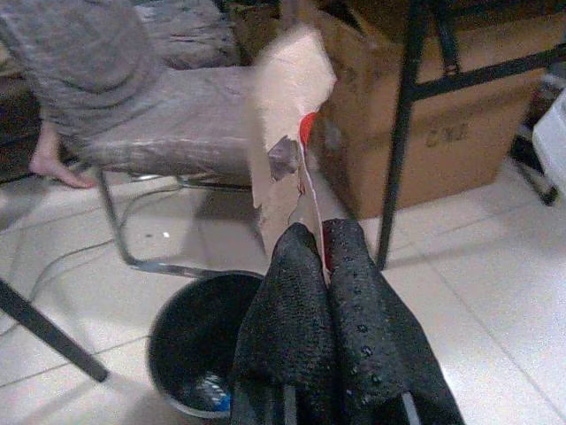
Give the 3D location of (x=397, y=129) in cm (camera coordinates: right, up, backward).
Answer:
(19.9, 14.8, -65.8)

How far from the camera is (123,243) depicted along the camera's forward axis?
908 millimetres

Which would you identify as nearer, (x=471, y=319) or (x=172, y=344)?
(x=172, y=344)

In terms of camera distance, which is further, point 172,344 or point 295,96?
point 172,344

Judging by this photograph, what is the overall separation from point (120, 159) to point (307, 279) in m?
0.708

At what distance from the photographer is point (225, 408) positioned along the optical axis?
25.84 inches

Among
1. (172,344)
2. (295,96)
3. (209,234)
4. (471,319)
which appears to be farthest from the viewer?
(209,234)

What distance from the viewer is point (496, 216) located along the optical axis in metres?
1.014

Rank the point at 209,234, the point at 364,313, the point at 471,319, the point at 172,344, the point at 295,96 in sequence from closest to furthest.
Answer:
the point at 364,313 → the point at 295,96 → the point at 172,344 → the point at 471,319 → the point at 209,234

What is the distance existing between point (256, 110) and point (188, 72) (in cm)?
85.8

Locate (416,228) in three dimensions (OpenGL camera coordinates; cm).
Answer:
(35.5, -5.1, -100.2)

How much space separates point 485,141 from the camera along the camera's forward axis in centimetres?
95.8

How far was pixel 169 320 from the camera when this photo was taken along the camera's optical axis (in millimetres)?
600

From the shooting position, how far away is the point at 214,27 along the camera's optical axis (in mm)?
1074

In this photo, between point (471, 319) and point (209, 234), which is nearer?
point (471, 319)

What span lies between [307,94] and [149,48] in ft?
2.957

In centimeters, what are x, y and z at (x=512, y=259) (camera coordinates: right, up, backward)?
(56.8, -12.5, -91.0)

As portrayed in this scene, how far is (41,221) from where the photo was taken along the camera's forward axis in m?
1.105

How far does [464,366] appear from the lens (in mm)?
745

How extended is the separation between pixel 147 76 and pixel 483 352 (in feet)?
3.202

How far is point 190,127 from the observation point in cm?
69.7

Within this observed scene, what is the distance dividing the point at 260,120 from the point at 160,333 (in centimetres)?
54.2

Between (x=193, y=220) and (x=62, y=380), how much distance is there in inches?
19.66
